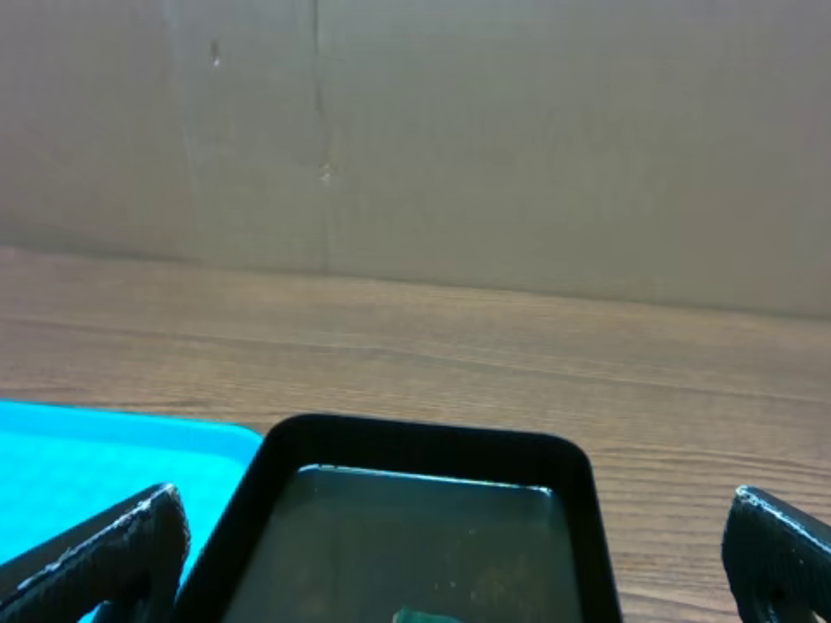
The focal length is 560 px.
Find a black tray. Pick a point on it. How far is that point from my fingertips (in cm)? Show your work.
Where the fingertips would meet: at (450, 515), depth ≈ 9.5 cm
Black tray: at (397, 518), depth ≈ 32.2 cm
Forward = object depth − fingertip depth = 32.2 − 9.5 = 22.7 cm
Right of the fingertips ≈ -3.1 cm
Down from the fingertips ≈ 8.5 cm
Distance = √(forward² + right² + down²) = √(22.7² + (-3.1)² + 8.5²) = 24.4 cm
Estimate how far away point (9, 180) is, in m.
0.628
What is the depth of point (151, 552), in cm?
8.5
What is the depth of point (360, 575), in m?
0.287
